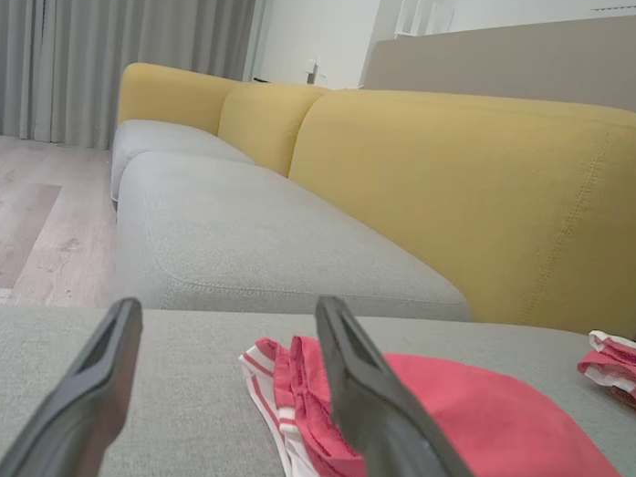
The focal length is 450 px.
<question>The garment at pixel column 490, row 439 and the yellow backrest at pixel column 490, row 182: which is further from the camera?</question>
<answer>the yellow backrest</answer>
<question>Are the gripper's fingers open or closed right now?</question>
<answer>The gripper's fingers are open, with a gap between them.</answer>
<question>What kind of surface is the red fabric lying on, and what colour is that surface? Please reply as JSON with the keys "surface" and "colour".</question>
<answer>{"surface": "sofa seat", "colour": "grey"}</answer>
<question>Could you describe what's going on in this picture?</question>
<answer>A gripper with two dark fingers is held over a long sofa with grey seats and a yellow back. Pinkish-red fabric with white trim lies on the seat in front of it, and another bit of red and white fabric is at the right edge. Behind the sofa are a wooden floor, grey curtains and pale walls.</answer>
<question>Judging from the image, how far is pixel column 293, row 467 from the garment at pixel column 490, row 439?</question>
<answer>~11.1 centimetres</answer>
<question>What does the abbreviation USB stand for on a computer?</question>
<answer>Universal Serial Bus</answer>
